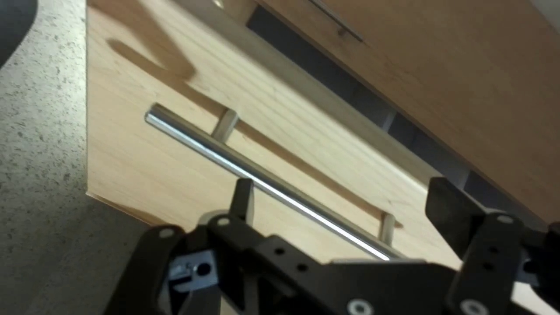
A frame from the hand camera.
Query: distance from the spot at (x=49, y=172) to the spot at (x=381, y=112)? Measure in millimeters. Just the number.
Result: 682
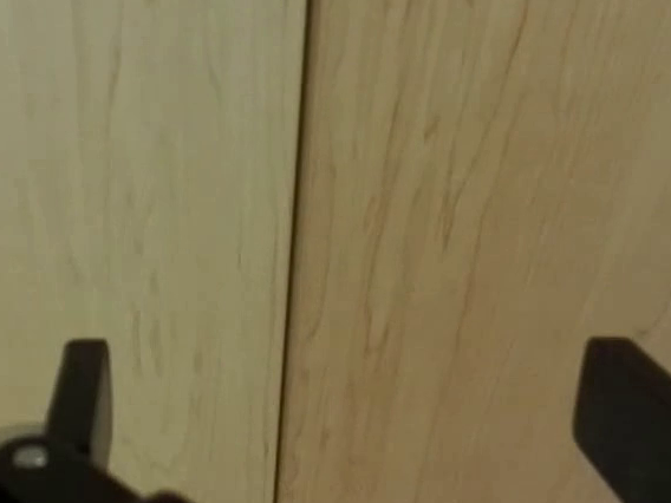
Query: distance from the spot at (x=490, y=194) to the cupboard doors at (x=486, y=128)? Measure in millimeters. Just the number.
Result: 33
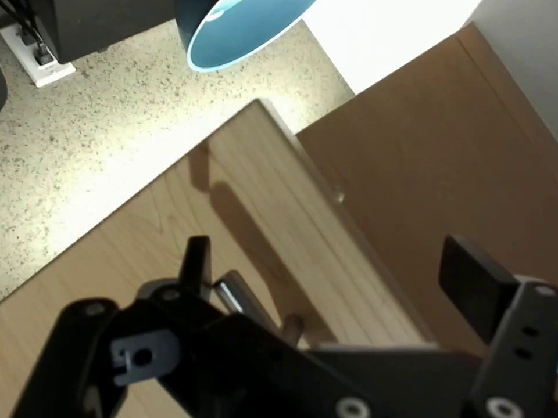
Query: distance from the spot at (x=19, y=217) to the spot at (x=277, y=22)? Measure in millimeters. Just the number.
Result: 503
